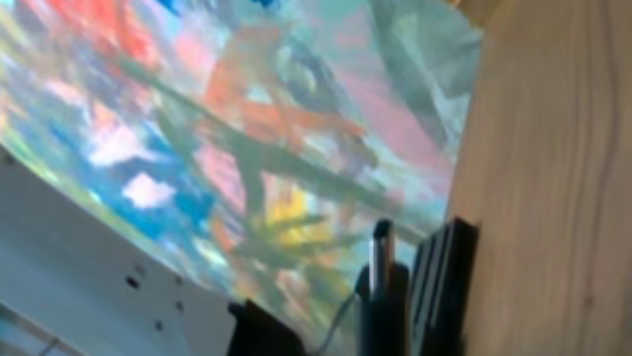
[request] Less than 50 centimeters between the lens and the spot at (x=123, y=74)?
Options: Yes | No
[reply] No
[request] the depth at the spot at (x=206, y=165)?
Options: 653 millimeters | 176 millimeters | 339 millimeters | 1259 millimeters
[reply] 1259 millimeters
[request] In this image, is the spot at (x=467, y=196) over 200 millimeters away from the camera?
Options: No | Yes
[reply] Yes
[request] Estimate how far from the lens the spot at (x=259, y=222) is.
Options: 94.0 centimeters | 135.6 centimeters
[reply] 135.6 centimeters
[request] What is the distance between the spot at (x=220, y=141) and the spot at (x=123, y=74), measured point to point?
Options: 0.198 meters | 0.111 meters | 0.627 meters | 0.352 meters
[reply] 0.198 meters
